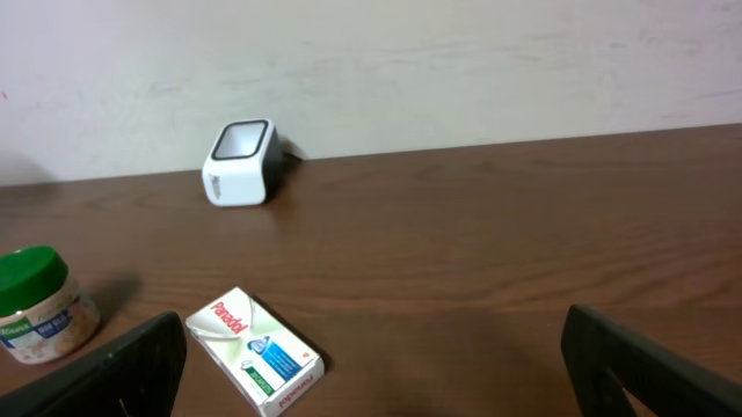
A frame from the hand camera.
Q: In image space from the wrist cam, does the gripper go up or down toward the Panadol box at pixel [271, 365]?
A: down
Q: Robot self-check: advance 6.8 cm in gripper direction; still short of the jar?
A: yes
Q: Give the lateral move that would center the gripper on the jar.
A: left: 26.0 cm
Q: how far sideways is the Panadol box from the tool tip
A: left: 6.7 cm
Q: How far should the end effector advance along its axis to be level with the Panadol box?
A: 11.9 cm
